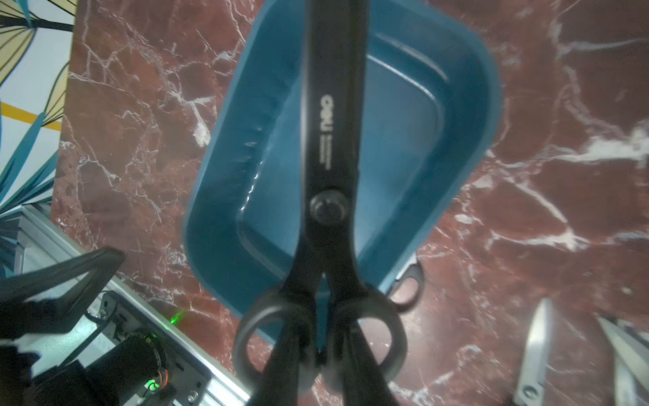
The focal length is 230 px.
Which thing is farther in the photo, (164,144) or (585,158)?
(164,144)

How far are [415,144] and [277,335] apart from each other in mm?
192

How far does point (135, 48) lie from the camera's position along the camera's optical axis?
0.868ft

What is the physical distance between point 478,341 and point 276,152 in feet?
0.833

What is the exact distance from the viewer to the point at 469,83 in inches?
5.66

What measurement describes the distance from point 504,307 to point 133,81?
1.472 feet

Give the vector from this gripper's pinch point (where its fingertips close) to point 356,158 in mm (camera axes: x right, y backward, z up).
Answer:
(9, 39, 60)

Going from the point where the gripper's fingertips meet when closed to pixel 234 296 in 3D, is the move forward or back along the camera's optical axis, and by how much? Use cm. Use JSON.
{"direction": "forward", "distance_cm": 11.5}

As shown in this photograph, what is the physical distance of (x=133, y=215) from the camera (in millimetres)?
309

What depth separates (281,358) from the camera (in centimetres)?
7.0

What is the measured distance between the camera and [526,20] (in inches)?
6.45

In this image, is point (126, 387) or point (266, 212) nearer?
point (266, 212)

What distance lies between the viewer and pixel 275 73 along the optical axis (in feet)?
0.635

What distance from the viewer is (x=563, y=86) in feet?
0.537

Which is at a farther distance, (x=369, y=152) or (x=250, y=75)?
(x=369, y=152)

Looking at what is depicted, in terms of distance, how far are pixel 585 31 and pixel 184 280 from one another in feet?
1.449

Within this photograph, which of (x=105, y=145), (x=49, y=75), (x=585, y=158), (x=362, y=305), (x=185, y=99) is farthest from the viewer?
(x=49, y=75)

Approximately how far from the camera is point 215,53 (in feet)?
0.779

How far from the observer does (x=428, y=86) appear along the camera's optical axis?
0.603 ft

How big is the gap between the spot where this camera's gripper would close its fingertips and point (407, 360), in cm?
19.1

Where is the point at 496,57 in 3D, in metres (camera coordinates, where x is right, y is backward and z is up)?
(0.135, -0.172, 0.100)

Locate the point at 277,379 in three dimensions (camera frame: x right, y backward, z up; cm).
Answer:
(-1.1, -6.3, -4.6)

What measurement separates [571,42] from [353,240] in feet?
0.724

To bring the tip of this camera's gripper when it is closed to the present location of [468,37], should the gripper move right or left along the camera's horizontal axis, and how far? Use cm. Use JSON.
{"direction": "right", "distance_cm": 8.2}

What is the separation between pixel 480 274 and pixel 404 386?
0.135 meters

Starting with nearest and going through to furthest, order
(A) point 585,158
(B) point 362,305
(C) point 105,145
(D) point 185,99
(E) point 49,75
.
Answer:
1. (B) point 362,305
2. (A) point 585,158
3. (D) point 185,99
4. (C) point 105,145
5. (E) point 49,75

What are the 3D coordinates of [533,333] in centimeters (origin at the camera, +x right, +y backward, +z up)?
(18.3, -19.4, -10.6)
